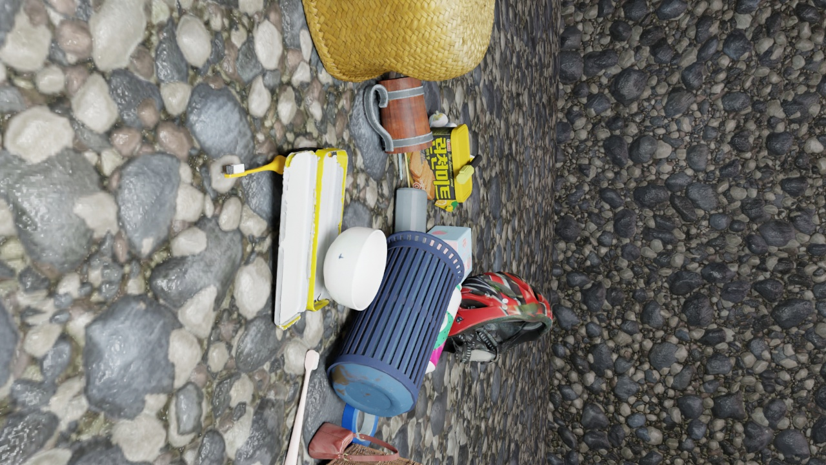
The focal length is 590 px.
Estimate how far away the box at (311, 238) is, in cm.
71.2
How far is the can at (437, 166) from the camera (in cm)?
106.0
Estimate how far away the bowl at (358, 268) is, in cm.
75.2
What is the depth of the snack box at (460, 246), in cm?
116.0
